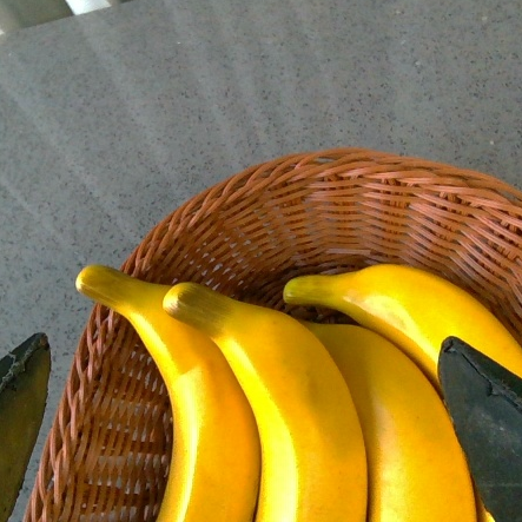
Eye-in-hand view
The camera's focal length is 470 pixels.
If the curved banana seen at (409, 304) were shoved to the left across the picture, would it head toward the edge or the middle?
the middle
To find the curved banana seen at (409, 304) in the image after spotting the large banana seen at (212, 483), should I look left or right?
right
Reading the photo as a north-up map, which of the curved banana seen at (409, 304) or the large banana seen at (212, 483) would you reach first when walking in from its southern edge?
the large banana
